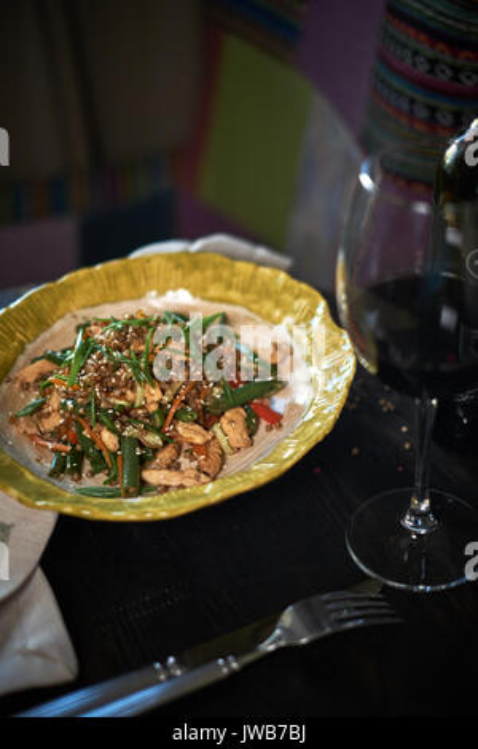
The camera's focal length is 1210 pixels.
**Does the wine glass stem have a width larger than 0.9 inches? Yes or no?**
No.

**Okay, and how long is the piece of meat seen at 174,477?**
Around 1.7 inches long.

**How long is the wine glass stem, measured along its longest visible side?**
3.5 inches.

